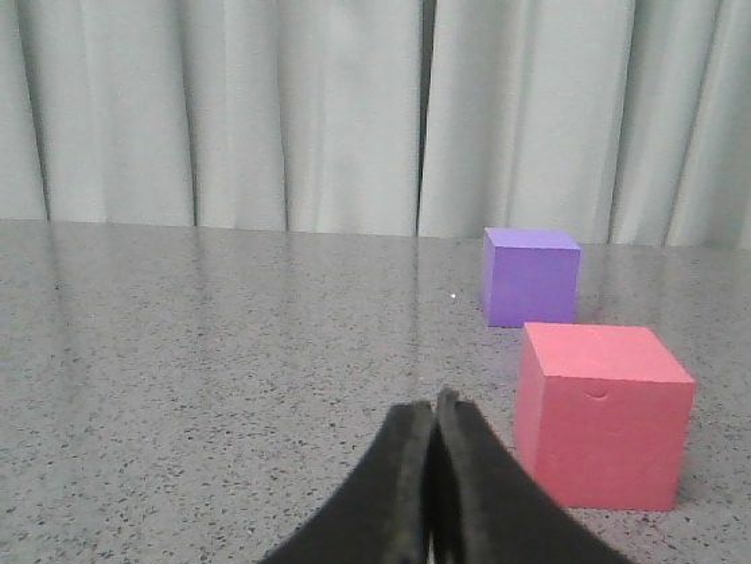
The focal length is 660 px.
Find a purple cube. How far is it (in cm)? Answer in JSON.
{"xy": [530, 263], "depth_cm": 45.9}
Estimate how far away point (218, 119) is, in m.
0.707
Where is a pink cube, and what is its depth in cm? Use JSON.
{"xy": [606, 396], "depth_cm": 26.1}
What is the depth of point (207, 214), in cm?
73.3
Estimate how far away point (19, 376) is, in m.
0.372
